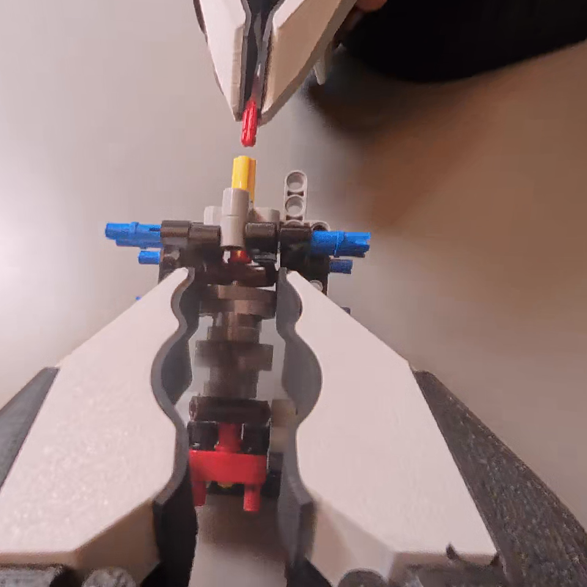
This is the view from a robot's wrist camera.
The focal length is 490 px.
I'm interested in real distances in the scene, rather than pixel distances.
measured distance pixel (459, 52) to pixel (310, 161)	111 mm
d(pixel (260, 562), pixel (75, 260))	148 mm
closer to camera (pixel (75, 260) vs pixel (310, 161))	pixel (75, 260)
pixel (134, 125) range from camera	262 mm
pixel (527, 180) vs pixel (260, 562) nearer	pixel (260, 562)
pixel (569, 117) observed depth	289 mm
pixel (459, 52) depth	293 mm
